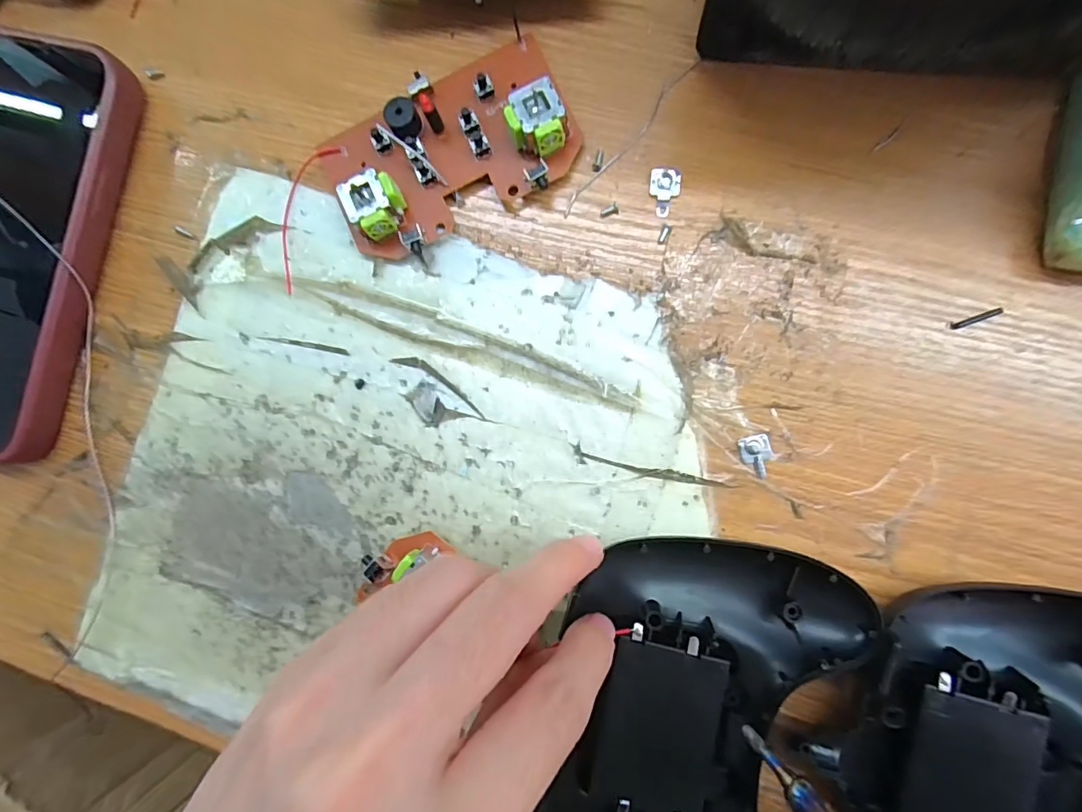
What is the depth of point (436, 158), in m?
0.172
